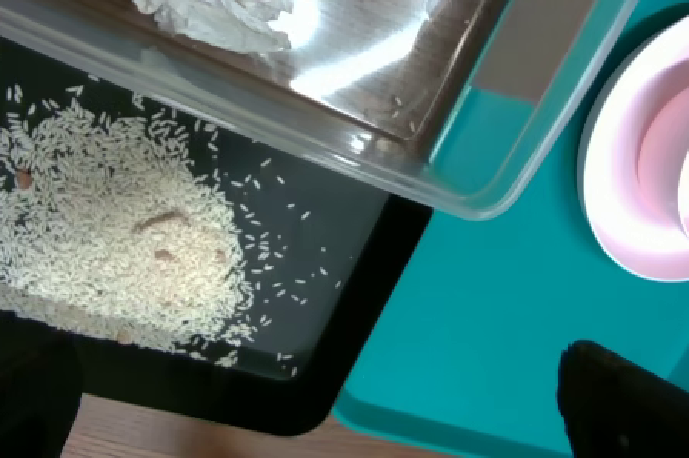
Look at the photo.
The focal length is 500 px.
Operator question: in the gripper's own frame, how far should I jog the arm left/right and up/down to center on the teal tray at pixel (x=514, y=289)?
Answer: 13.5 cm to the right, 15.0 cm down
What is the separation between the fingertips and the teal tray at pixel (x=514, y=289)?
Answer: 29.3 cm
